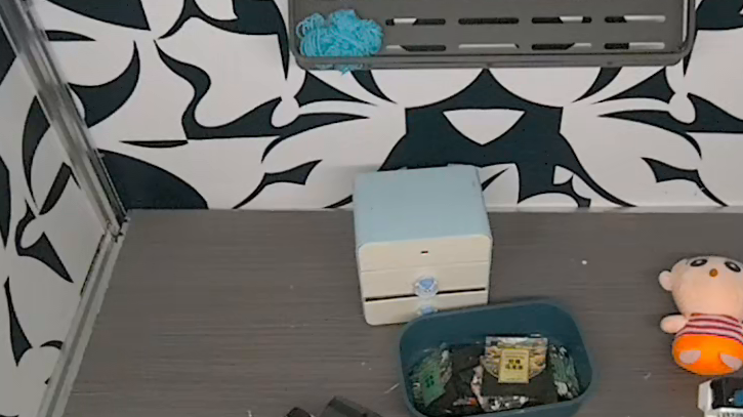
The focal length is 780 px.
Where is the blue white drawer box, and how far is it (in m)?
(425, 239), 0.984 m
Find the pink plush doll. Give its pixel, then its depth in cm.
(712, 329), 101.4 cm
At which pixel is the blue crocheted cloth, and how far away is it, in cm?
(342, 37), 92.5 cm
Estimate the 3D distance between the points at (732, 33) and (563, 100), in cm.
23.8
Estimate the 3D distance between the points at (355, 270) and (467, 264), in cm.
14.7
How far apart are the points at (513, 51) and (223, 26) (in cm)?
37.9
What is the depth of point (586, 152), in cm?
118.2
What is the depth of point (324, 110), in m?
1.122
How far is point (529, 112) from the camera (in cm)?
113.6
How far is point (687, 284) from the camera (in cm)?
105.1
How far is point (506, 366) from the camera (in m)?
0.972
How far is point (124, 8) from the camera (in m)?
0.993
